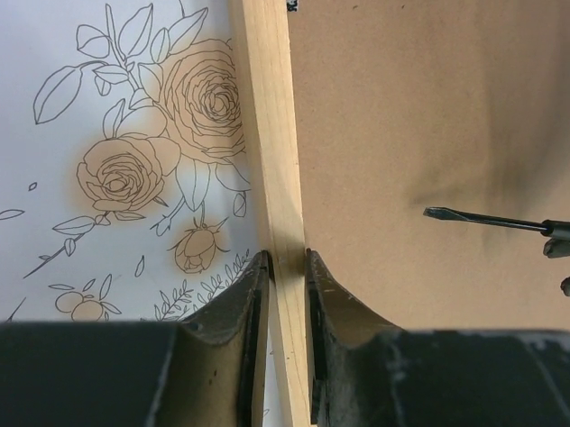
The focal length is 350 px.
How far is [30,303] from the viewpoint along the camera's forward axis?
0.392ft

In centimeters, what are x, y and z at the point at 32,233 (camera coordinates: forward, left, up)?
(11.4, 8.1, -0.7)

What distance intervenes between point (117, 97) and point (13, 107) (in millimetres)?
28

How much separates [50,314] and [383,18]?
6.68 inches

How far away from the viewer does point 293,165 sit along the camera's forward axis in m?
0.135

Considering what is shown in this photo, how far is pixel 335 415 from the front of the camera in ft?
0.203

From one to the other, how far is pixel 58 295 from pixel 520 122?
0.809 feet

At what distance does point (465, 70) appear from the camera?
17.3 centimetres

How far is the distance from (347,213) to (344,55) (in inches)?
2.67

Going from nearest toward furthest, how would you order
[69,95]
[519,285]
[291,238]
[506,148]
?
[69,95] → [291,238] → [506,148] → [519,285]

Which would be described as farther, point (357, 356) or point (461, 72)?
point (461, 72)

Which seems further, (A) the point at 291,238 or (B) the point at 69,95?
(A) the point at 291,238

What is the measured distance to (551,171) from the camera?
0.234m

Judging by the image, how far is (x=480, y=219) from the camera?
0.181 meters

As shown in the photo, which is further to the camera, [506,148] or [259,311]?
[506,148]

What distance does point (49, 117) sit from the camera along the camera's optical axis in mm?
107

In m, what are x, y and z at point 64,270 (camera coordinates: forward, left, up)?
(0.121, 0.076, -0.020)

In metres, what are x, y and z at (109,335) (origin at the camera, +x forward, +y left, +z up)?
(0.034, 0.017, -0.012)

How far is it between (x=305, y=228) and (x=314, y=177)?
0.023 meters

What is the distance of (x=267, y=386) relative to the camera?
179 mm

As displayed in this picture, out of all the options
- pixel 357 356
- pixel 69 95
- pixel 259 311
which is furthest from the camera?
pixel 69 95

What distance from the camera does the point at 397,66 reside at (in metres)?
0.154

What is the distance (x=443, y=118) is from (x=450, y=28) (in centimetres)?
4.1
